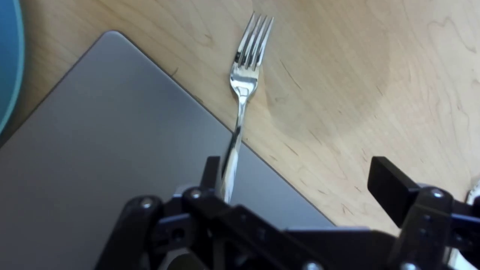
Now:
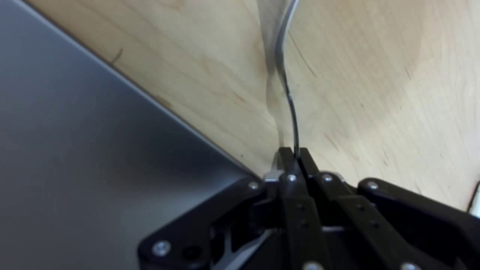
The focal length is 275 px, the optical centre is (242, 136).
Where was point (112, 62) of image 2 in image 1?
[172, 75]
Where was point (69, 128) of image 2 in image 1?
[148, 109]
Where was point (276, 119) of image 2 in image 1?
[271, 116]
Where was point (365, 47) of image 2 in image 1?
[339, 70]
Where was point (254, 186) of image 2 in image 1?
on the gripper
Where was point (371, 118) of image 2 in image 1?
[349, 122]
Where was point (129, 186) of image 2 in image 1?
[175, 146]
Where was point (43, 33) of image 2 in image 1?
[142, 61]
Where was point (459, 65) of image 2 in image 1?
[430, 86]
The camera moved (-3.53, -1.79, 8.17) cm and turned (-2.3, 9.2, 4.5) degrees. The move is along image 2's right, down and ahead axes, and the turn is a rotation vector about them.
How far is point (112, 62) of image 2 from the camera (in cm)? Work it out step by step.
In image 1: (172, 75)
Lens distortion: small
Corrected for the turn = (172, 75) rotated by (2.3, -9.2, -4.5) degrees = (116, 67)
Disparity in y = 67 - 62 = 5 px, too small to triangulate
Depth ≈ 11.9 cm
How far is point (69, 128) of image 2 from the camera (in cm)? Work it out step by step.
In image 1: (148, 109)
Lens distortion: small
Corrected for the turn = (148, 109) rotated by (2.3, -9.2, -4.5) degrees = (92, 105)
Disparity in x = 92 - 69 = 23 px
Pixels from centre = 92 - 242 = -150 px
Depth = (focal length · move right - pixels from centre · move ahead) / disparity = (275 · (-3.53) - (-150) · 8.17) / 23 = (-970.75 - (-1225.5)) / 23 = 254.75 / 23 = 11.1 cm
